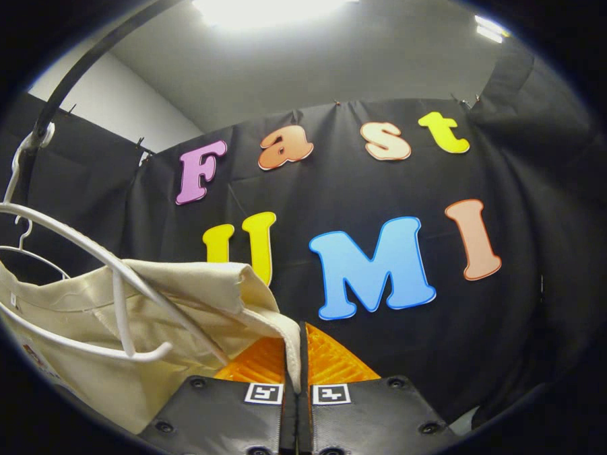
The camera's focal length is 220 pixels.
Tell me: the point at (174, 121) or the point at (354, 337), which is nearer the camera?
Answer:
Closer: the point at (354, 337)
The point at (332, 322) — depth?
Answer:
About 534 millimeters.
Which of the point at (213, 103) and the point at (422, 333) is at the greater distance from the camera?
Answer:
The point at (213, 103) is further.
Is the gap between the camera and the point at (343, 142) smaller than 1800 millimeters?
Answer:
yes
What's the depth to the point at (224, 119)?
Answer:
About 2470 millimeters from the camera.
